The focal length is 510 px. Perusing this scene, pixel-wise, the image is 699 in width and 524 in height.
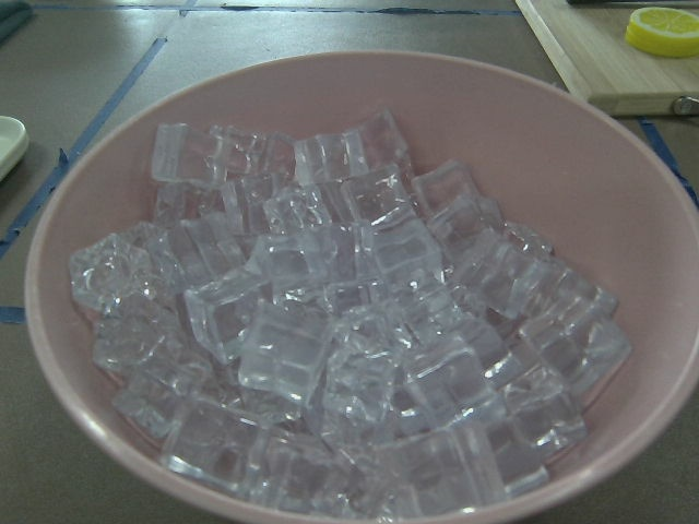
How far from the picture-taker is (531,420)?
0.503ft

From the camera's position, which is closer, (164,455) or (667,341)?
(164,455)

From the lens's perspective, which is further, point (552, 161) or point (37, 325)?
point (552, 161)

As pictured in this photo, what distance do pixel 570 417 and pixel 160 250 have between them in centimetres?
14.3

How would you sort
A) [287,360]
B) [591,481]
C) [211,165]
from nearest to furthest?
[591,481], [287,360], [211,165]

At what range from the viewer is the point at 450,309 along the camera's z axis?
7.26 inches

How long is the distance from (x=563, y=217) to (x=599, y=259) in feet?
0.083

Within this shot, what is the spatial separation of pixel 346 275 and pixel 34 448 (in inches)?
5.78

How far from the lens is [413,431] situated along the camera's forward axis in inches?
5.99

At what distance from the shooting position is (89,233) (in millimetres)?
172

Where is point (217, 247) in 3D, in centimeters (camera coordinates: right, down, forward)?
(-4.8, -0.6, 18.5)

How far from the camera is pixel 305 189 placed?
21.5cm

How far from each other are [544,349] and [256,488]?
101 millimetres

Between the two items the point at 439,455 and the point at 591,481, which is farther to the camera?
the point at 439,455

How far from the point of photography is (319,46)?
457 millimetres

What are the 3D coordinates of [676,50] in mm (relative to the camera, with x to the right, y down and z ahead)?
(252, -165, 389)

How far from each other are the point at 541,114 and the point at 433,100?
4.8cm

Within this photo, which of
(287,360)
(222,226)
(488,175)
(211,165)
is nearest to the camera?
(287,360)

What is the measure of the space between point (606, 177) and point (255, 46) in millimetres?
364

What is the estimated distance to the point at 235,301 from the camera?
17.5 cm

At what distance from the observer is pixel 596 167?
0.642 ft

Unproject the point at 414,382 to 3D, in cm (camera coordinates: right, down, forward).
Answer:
(2.0, 3.6, 15.7)

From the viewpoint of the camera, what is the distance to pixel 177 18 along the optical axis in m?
0.508
